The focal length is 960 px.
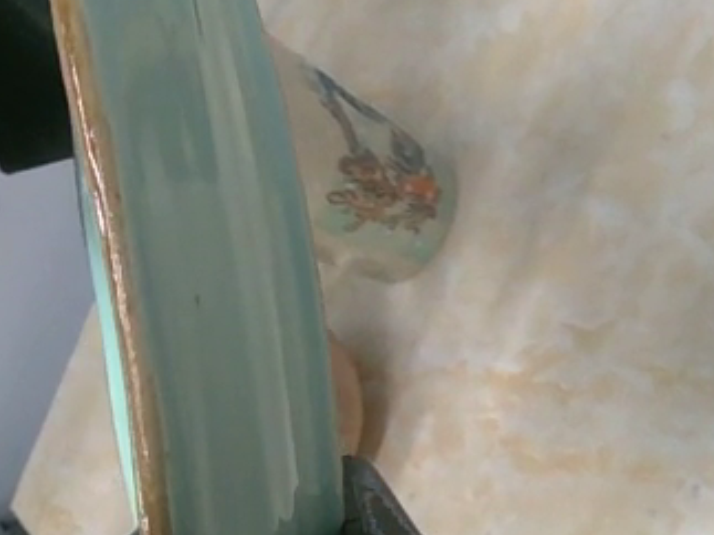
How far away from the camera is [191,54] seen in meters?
0.081

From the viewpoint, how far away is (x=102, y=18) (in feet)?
0.250

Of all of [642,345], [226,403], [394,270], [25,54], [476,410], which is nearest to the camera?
[226,403]

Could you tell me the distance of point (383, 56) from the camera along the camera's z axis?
23.53 inches

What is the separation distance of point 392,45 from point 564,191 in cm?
18.5

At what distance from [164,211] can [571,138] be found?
16.25 inches

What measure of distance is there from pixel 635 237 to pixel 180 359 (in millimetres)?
373

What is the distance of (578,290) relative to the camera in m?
0.434

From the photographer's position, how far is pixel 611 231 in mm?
432

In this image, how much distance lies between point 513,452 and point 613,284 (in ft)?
0.283

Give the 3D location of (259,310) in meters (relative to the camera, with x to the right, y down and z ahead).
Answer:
(-0.008, 0.004, 0.082)

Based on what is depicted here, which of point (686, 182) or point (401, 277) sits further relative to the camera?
point (401, 277)

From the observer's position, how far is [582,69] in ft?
1.562

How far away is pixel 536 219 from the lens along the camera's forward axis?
18.34 inches

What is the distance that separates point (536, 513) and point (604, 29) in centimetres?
23.4

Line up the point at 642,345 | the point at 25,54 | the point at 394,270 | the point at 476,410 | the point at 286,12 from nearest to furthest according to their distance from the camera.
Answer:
the point at 25,54, the point at 642,345, the point at 476,410, the point at 394,270, the point at 286,12

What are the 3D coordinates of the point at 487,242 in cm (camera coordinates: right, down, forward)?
(6.5, -1.2, 48.5)

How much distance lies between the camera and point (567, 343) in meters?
0.428

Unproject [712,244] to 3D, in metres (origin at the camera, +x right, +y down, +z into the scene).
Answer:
(0.144, -0.009, 0.394)

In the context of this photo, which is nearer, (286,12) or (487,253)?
(487,253)

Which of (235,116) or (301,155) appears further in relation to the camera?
(301,155)

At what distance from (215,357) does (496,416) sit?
378mm

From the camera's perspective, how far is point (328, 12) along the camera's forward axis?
65.9 cm
